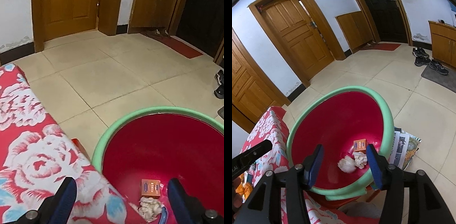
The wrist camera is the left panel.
**Question:** Give me the width of the orange box at [150, 188], please. [millimeters] No need to be exact.
**Answer:** 49

**Question:** Give me the depth of the orange box at [150, 188]. [millimeters] No need to be exact.
**Answer:** 410

